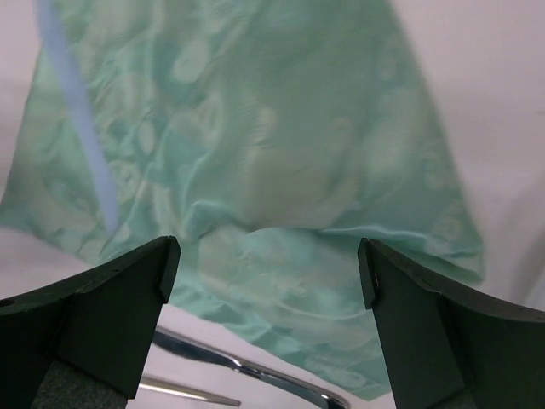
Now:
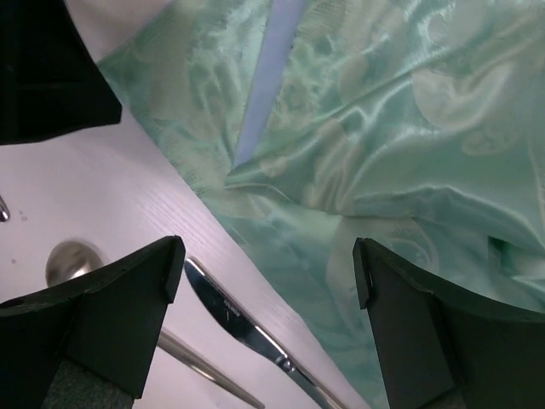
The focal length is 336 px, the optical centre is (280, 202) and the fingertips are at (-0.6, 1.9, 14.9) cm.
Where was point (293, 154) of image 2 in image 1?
[128, 218]
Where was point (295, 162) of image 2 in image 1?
[134, 222]
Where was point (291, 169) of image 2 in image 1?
[136, 228]
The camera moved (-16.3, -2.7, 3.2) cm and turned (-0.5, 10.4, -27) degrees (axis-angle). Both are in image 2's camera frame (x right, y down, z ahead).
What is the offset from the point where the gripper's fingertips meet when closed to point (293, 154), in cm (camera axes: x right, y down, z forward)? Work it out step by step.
Same point in image 1: (128, 218)
Lens distortion: small
With the camera's turn undone = (128, 218) rotated by (0.5, -10.4, 27) degrees = (61, 123)
Shift in x = 61 - 293 = -232 px
Pixels from centre = 61 - 280 = -219 px
Depth = (focal length × move right - pixels from centre × move ahead) / shift = (336 × (-16.3) - (-219) × 3.2) / (-232) = (-5476.8 - (-700.8)) / (-232) = -4776 / (-232) = 20.6 cm
Right of the camera = (x - centre x) × depth / focal length = (293 - 280) × 20.6 / 336 = 0.8 cm
Down from the camera = (y - centre y) × depth / focal length = (154 - 202) × 20.6 / 336 = -2.9 cm
From the fingertips = (right, down, depth) - fingertips = (0.8, -2.9, 20.6) - (-0.6, 1.9, 14.9) = (1.4, -4.8, 5.7) cm
Between the fingers? no
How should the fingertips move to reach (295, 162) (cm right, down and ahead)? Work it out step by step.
Same point in image 1: (134, 222)
Lens distortion: small
With the camera's turn undone = (134, 222) rotated by (0.5, -10.4, 27) degrees = (65, 130)
Shift in x = 65 - 295 = -230 px
Pixels from centre = 65 - 280 = -215 px
Depth = (focal length × move right - pixels from centre × move ahead) / shift = (336 × (-16.3) - (-215) × 3.2) / (-230) = (-5476.8 - (-688)) / (-230) = -4788.8 / (-230) = 20.8 cm
Right of the camera = (x - centre x) × depth / focal length = (295 - 280) × 20.8 / 336 = 0.9 cm
Down from the camera = (y - centre y) × depth / focal length = (162 - 202) × 20.8 / 336 = -2.5 cm
From the fingertips = (right, down, depth) - fingertips = (0.9, -2.5, 20.8) - (-0.6, 1.9, 14.9) = (1.5, -4.4, 5.9) cm
Between the fingers? no
